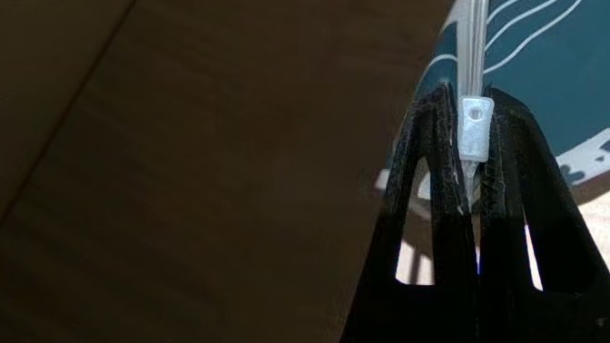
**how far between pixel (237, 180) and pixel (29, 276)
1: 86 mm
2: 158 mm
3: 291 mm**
1: 86 mm

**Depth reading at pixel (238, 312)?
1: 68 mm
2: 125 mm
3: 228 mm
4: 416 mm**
3: 228 mm

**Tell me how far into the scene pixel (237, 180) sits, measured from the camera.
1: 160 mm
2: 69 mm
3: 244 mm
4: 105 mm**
3: 244 mm

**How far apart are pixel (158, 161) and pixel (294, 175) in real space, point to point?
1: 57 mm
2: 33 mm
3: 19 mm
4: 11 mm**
1: 57 mm

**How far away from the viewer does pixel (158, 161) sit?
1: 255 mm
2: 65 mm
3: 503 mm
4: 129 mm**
1: 255 mm

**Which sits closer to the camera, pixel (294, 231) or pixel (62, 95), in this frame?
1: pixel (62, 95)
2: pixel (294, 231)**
2: pixel (294, 231)

